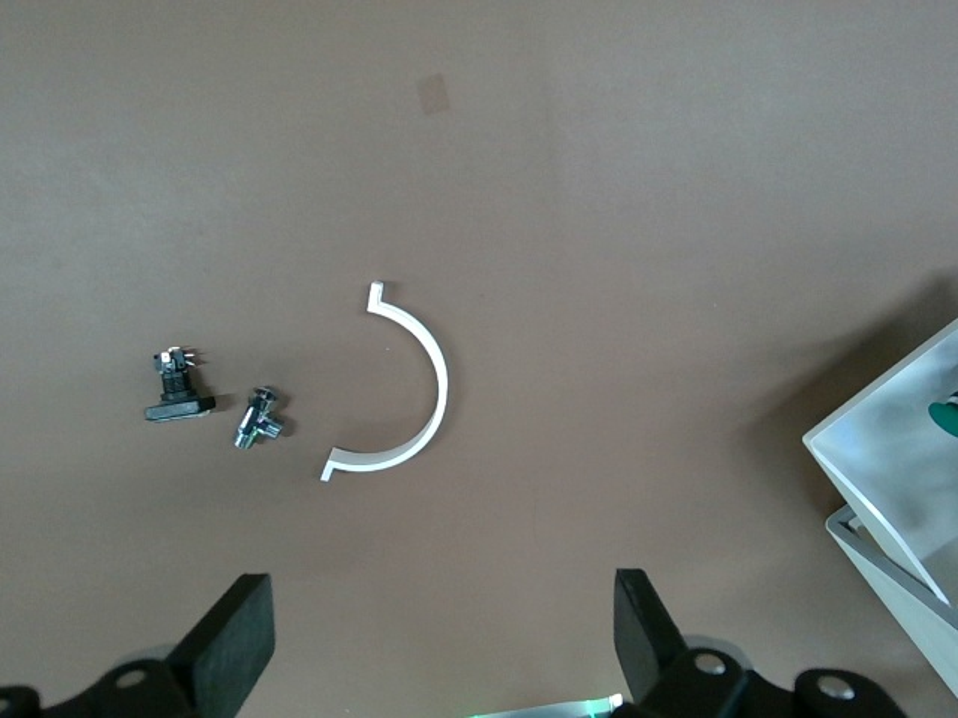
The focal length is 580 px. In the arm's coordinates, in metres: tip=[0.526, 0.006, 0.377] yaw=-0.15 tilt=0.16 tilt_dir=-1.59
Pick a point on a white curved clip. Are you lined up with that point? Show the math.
White curved clip: at (340, 459)
Where the gripper would land: (463, 330)
Gap right in the image ≈ -0.118 m
Gap up in the image ≈ -0.117 m
Image right, in the arm's axes = (cos(yaw), sin(yaw)) = (cos(-0.15), sin(-0.15)) = (0.989, -0.149)
Image up, in the arm's axes = (-sin(yaw), cos(yaw)) = (0.149, 0.989)
Move = gap right × image right + gap up × image up = -0.118 × (0.989, -0.149) + (-0.117) × (0.149, 0.989) = (-0.134, -0.098) m
New position = tip + move = (0.526, 0.006) + (-0.134, -0.098) = (0.392, -0.092) m
Length of the move = √((-0.134)² + (-0.098)²) = 0.166 m
Lined up (within 0.02 m)? 0.166 ≥ 0.02, so no
